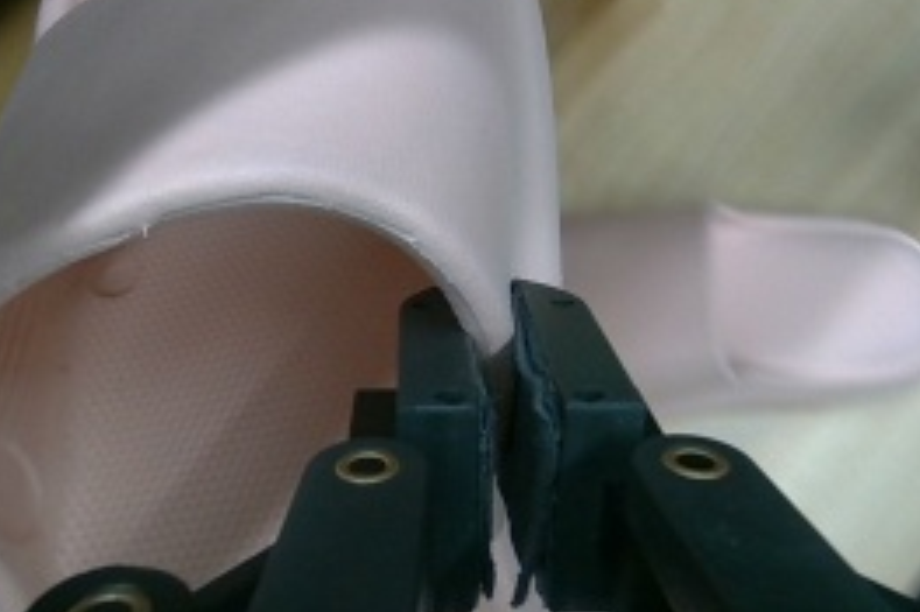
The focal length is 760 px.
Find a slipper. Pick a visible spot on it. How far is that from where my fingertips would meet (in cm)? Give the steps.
Where the fingertips would meet: at (471, 334), depth ≈ 10.8 cm
Slipper: at (760, 309), depth ≈ 35.3 cm
Forward = object depth - fingertip depth = 35.3 - 10.8 = 24.5 cm
Right of the fingertips ≈ 14.6 cm
Down from the fingertips ≈ -2.3 cm
Total distance = sqrt(forward^2 + right^2 + down^2) = sqrt(24.5^2 + 14.6^2 + (-2.3)^2) = 28.6 cm
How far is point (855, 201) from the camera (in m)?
0.394
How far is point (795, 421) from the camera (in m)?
0.374
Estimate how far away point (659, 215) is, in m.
0.338
